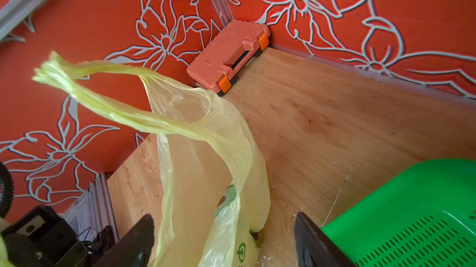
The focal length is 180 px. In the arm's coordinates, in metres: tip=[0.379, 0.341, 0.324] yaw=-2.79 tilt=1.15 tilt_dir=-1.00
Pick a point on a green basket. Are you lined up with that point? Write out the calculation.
Green basket: pixel (411, 235)
Going straight down, the gripper lands at: (297, 251)
Offset right in the picture ≈ 0.165 m
Offset up in the picture ≈ 0.017 m
Picture right, in the arm's axes = (cos(yaw), sin(yaw)) = (cos(-2.79), sin(-2.79)) = (-0.939, -0.344)
Picture up, in the arm's axes = (-sin(yaw), cos(yaw)) = (0.344, -0.939)
Move = offset right × picture right + offset up × picture up = 0.165 × (-0.939, -0.344) + 0.017 × (0.344, -0.939) = (-0.149, -0.073) m
New position = tip + move = (0.379, 0.341) + (-0.149, -0.073) = (0.230, 0.268) m
Length of the move = √((-0.149)² + (-0.073)²) = 0.166 m
Lined up (within 0.02 m)? 0.166 ≥ 0.02, so no
